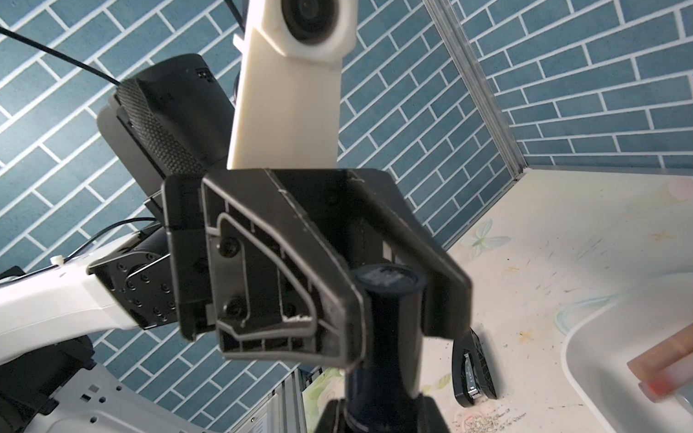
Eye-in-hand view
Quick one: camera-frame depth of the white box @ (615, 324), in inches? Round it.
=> About 13 in from the camera.
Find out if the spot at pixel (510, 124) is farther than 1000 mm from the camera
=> no
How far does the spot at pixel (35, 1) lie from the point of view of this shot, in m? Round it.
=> 0.53 m, roughly.
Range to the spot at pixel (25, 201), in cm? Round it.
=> Its depth is about 56 cm.
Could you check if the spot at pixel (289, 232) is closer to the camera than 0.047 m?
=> no
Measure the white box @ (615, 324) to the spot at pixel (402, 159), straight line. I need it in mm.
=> Just about 484 mm.
